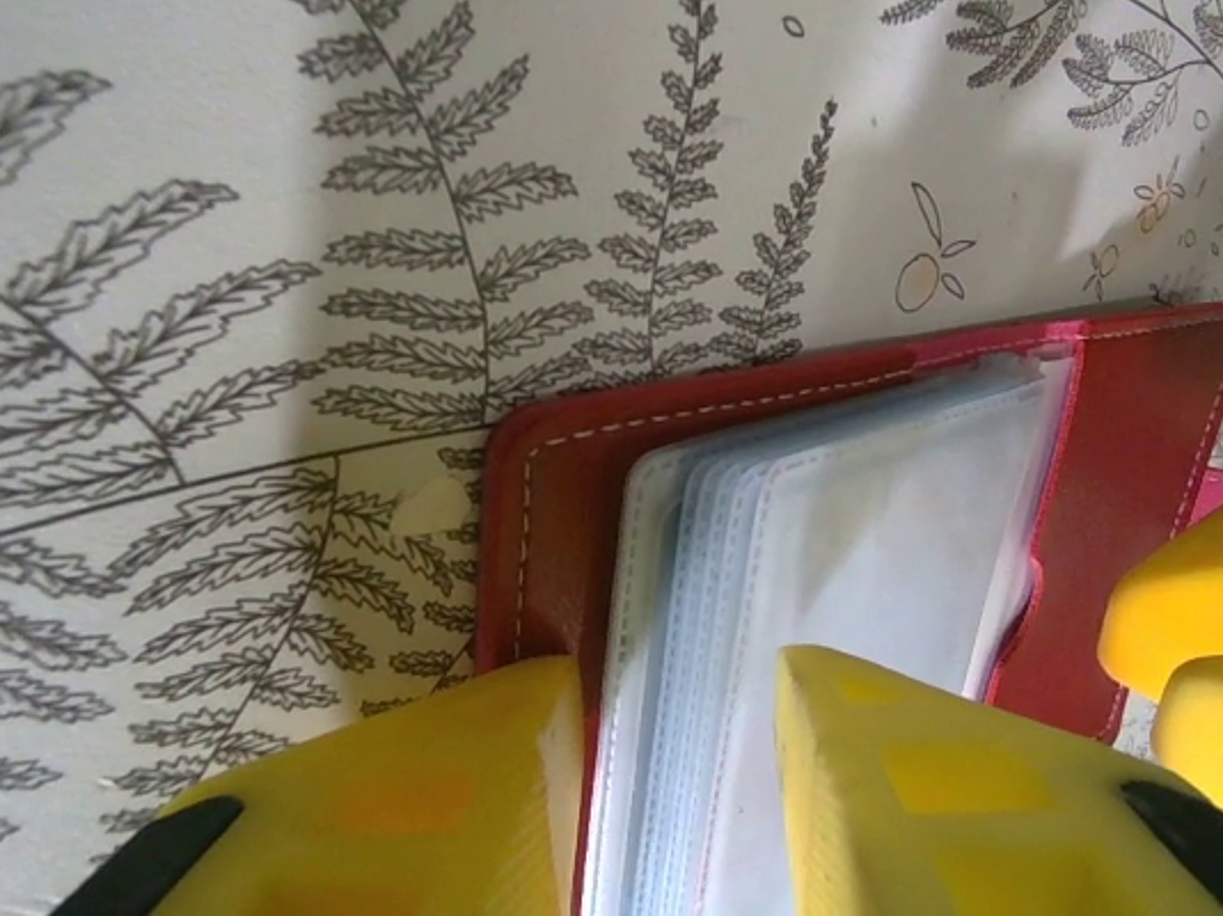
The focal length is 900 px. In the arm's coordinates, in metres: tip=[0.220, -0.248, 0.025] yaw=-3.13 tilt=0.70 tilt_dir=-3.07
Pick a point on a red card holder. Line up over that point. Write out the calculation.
Red card holder: pixel (1150, 378)
Going straight down, the gripper lands at: (679, 694)
Error right in the image ≈ 0.110 m
Error up in the image ≈ 0.002 m
Image right, in the arm's axes = (cos(yaw), sin(yaw)) = (cos(-3.13), sin(-3.13)) = (-1.000, -0.012)
Image up, in the arm's axes = (-sin(yaw), cos(yaw)) = (0.012, -1.000)
Move = error right × image right + error up × image up = 0.110 × (-1.000, -0.012) + 0.002 × (0.012, -1.000) = (-0.110, -0.003) m
Goal = tip + move = (0.220, -0.248) + (-0.110, -0.003) = (0.110, -0.251) m
Length of the move = √((-0.110)² + (-0.003)²) = 0.110 m
Lined up to begin with (within 0.02 m)? 0.110 ≥ 0.02, so no
